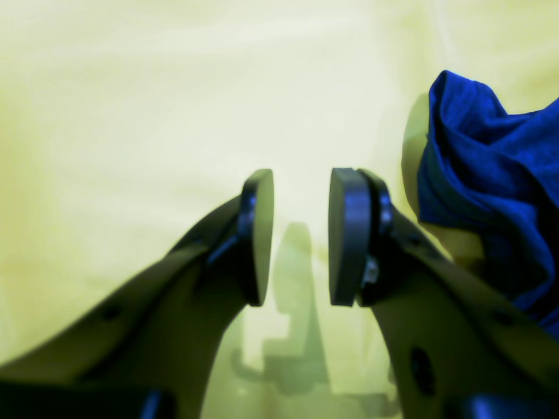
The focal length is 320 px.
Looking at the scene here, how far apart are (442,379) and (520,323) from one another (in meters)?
0.020

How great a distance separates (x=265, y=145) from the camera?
0.588 ft

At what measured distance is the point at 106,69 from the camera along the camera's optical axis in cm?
18.4

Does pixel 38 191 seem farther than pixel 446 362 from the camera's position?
Yes

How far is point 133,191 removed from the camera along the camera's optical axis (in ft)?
0.586

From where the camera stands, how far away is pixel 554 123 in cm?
15.7

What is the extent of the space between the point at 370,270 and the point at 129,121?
0.156m

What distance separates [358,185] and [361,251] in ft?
0.061

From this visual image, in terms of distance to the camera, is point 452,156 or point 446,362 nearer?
point 446,362

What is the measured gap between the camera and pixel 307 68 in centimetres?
18.2

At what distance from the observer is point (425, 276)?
0.068 m

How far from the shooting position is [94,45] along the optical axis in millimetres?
185

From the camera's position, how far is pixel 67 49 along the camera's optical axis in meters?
0.185

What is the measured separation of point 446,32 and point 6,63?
24.8 cm

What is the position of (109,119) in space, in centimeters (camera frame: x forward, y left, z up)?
(18.2, 9.0, 4.8)

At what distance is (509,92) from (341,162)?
0.373 feet

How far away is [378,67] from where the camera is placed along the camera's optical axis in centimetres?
18.1

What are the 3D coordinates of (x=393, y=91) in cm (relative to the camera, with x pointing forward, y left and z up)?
(18.0, -6.7, 7.0)

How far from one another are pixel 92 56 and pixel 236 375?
190 mm

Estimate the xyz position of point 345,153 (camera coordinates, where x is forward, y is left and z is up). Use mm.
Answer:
(178, -38, 32)

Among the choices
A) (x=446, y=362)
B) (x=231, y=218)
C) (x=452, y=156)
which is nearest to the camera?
(x=446, y=362)

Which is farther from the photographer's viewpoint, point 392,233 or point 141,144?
point 141,144

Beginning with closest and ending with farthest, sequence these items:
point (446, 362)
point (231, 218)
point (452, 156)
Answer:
point (446, 362)
point (231, 218)
point (452, 156)
